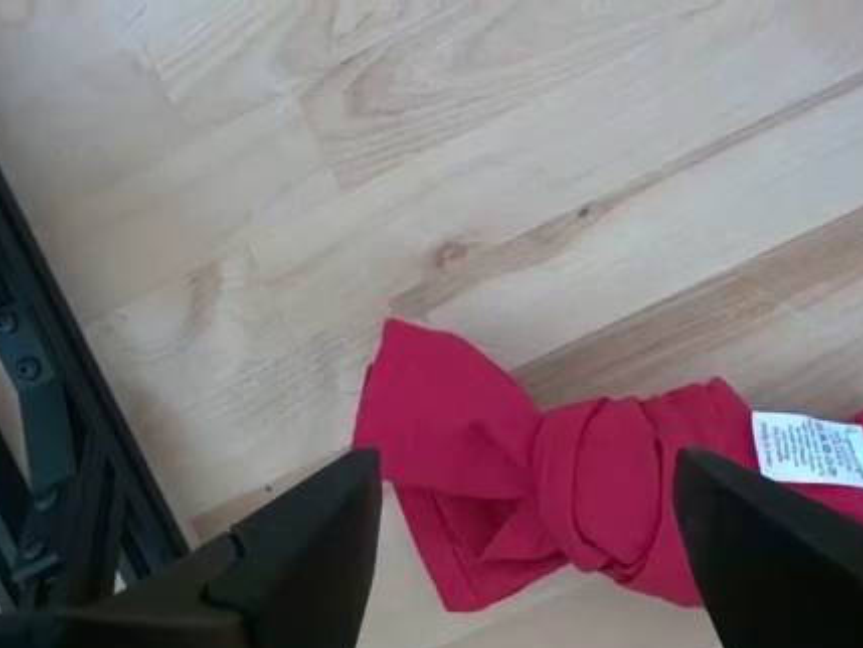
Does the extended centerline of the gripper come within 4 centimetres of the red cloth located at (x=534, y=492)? No
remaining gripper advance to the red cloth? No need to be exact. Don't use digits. Ten centimetres
